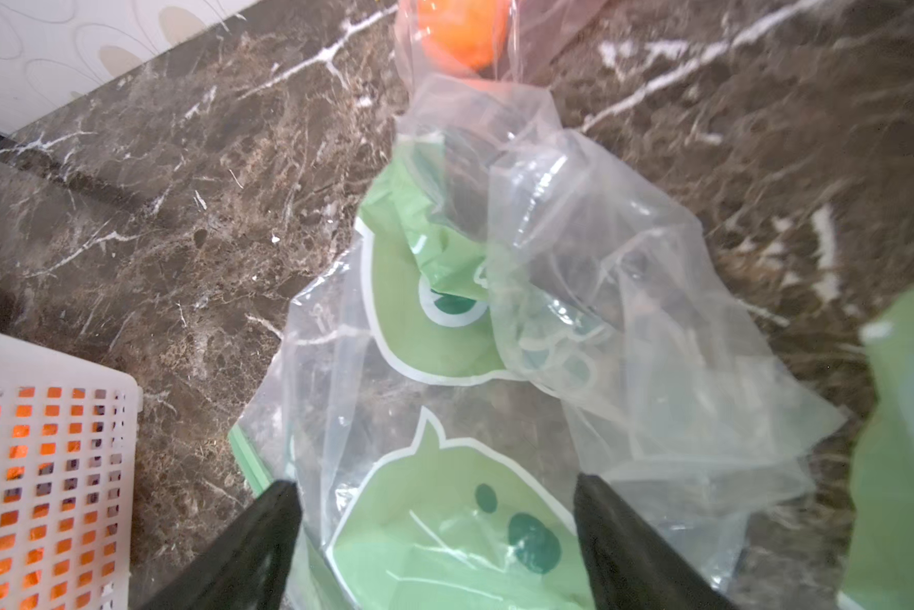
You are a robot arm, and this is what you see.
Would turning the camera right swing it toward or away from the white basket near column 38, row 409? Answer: away from
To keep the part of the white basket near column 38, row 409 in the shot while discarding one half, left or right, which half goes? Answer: right
